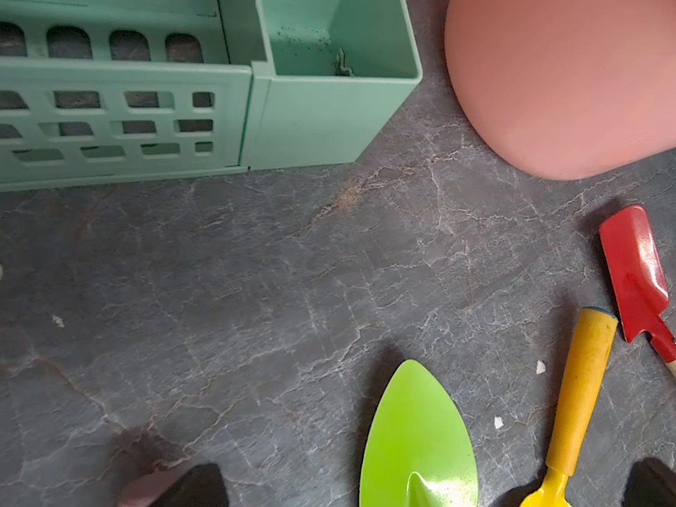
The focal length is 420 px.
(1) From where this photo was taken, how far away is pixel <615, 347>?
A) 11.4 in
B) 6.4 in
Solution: A
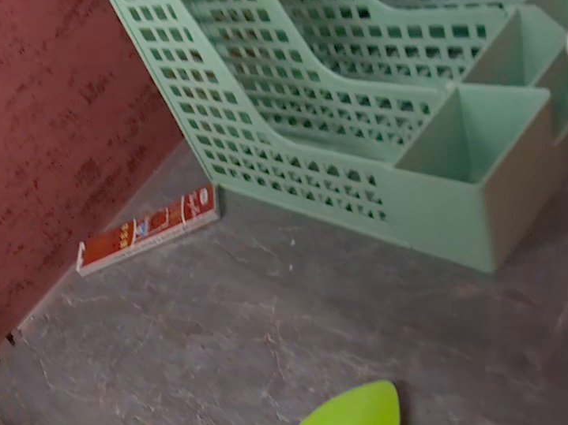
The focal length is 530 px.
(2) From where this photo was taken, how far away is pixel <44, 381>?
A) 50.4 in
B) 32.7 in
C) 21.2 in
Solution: C
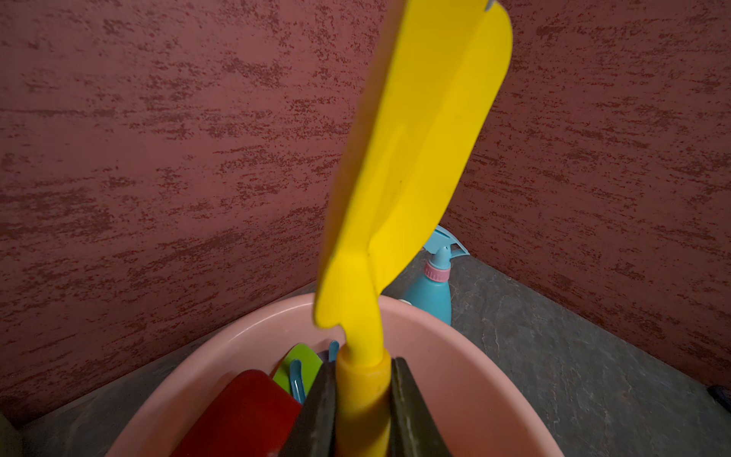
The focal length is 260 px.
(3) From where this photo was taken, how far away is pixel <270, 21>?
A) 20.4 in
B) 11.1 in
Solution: B
